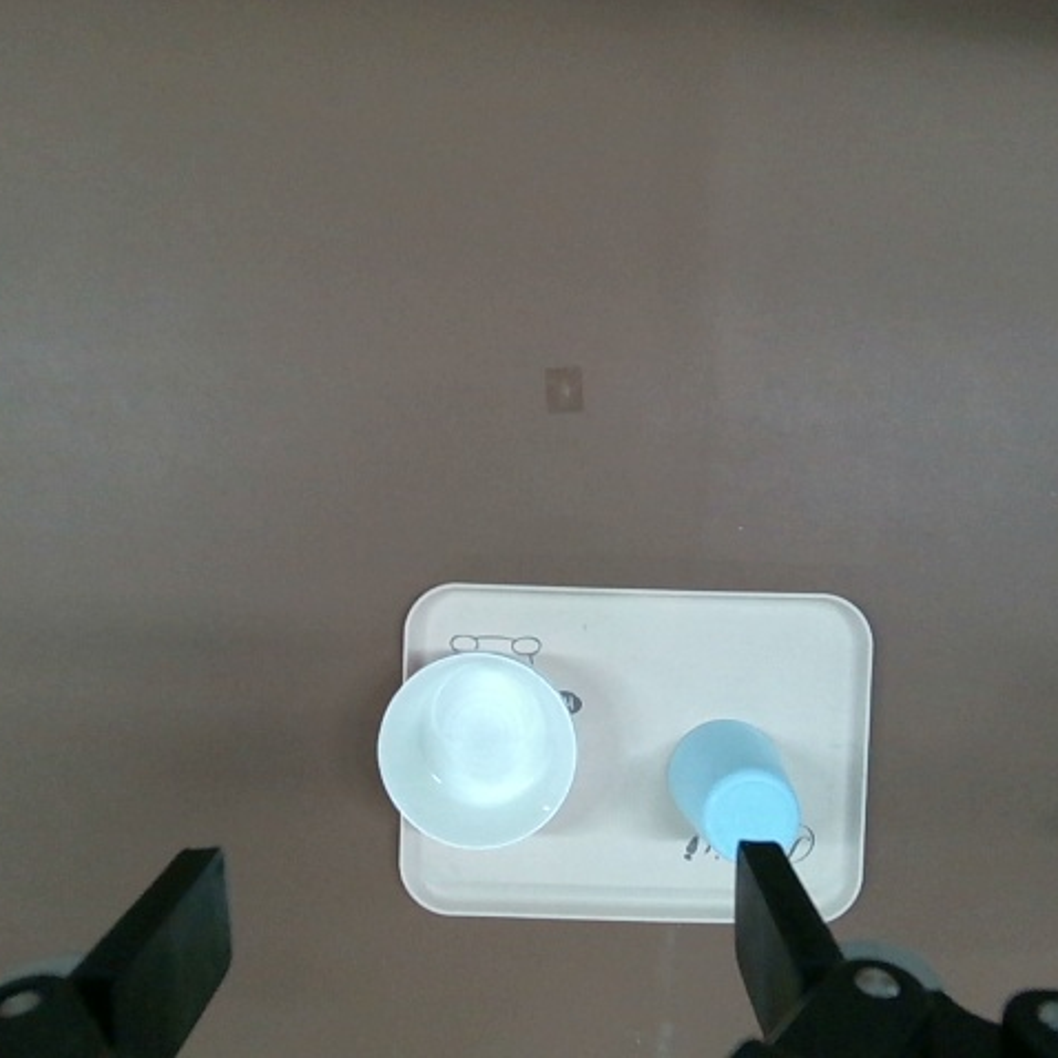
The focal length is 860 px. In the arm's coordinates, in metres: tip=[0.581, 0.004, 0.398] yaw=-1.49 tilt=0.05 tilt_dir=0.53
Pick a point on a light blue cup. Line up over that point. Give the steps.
Light blue cup: pixel (727, 780)
Where the gripper would land: (539, 603)
Gap right in the picture ≈ 0.107 m
Gap up in the picture ≈ -0.093 m
Picture right, in the arm's axes = (cos(yaw), sin(yaw)) = (cos(-1.49), sin(-1.49)) = (0.081, -0.997)
Picture up, in the arm's axes = (-sin(yaw), cos(yaw)) = (0.997, 0.081)
Move = gap right * picture right + gap up * picture up = 0.107 * (0.081, -0.997) + (-0.093) * (0.997, 0.081) = (-0.084, -0.114) m
Goal = tip + move = (0.581, 0.004) + (-0.084, -0.114) = (0.497, -0.110) m
Length of the move = sqrt((-0.084)^2 + (-0.114)^2) = 0.142 m
Lined up already (within 0.02 m)? 0.142 >= 0.02, so no
